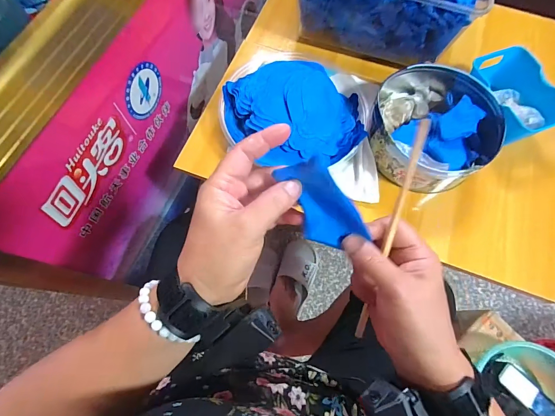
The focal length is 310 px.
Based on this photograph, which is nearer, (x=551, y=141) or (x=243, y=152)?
(x=243, y=152)

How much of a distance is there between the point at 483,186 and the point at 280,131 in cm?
41.0

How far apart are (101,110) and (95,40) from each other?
19.7 cm

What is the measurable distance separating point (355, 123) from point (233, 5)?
0.40 metres

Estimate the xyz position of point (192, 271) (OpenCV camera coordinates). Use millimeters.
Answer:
(-62, 47, 226)

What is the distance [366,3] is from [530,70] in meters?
0.29

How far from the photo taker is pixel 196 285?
22.4 centimetres

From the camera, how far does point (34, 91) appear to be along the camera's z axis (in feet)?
1.03

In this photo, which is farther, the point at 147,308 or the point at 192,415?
the point at 147,308

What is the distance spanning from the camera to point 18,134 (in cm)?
31.2

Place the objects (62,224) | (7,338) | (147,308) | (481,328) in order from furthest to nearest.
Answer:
1. (7,338)
2. (481,328)
3. (62,224)
4. (147,308)

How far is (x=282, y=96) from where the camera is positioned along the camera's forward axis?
0.48m

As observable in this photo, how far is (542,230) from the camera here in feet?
1.55

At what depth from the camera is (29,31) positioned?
1.004ft

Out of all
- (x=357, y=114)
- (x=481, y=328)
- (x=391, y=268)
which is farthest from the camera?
(x=481, y=328)

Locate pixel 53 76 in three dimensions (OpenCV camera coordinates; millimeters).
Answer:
(-240, -141, 330)

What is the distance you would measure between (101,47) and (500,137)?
1.828 ft

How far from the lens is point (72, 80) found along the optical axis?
354mm

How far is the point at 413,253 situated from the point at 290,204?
0.385 feet

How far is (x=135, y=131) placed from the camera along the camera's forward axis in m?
0.51

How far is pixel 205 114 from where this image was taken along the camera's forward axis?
526 mm

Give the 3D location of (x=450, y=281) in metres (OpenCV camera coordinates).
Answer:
(0.517, 0.221, 0.940)
